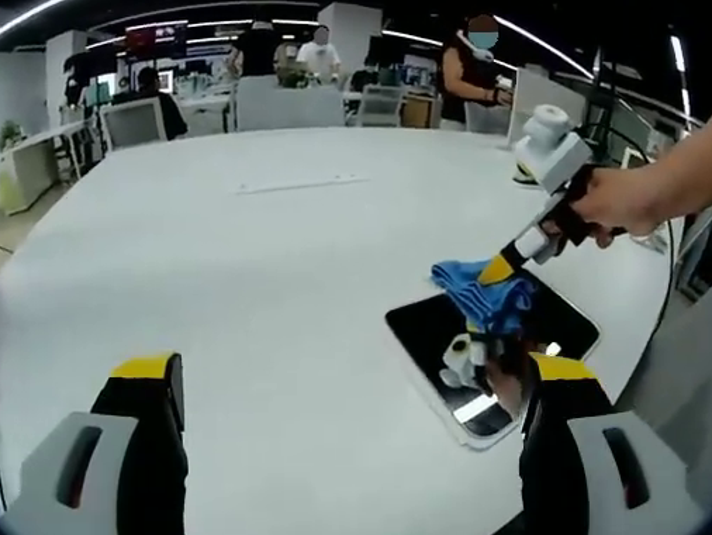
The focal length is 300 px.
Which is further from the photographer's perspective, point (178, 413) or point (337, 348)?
point (337, 348)

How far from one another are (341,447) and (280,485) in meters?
0.05

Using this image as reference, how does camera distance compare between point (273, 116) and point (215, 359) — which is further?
point (273, 116)

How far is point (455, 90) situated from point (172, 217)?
1.64m

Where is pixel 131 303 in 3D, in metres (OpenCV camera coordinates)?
(-0.266, 0.051, 0.281)

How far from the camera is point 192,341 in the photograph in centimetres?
25.6

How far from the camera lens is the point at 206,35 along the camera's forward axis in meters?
3.17

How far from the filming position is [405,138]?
1143mm

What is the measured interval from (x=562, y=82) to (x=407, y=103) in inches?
144.83

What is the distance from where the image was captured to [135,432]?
0.06 meters

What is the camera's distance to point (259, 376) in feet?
0.78

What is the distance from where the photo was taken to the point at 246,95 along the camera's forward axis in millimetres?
1047

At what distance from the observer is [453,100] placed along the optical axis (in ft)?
5.01

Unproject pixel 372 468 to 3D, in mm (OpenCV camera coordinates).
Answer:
(12, 146, 181)

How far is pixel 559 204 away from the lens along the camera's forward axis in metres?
0.23

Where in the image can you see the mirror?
(449,352)

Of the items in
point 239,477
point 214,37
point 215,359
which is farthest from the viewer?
point 214,37

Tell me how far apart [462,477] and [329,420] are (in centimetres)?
11.3
